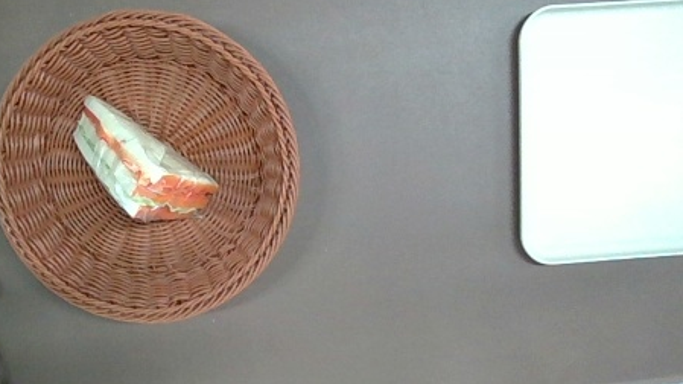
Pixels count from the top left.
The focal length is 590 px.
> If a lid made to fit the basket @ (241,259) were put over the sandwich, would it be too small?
no
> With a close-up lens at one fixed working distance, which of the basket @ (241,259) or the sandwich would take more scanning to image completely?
the basket
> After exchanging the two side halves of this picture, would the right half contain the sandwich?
yes
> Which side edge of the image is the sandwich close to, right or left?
left
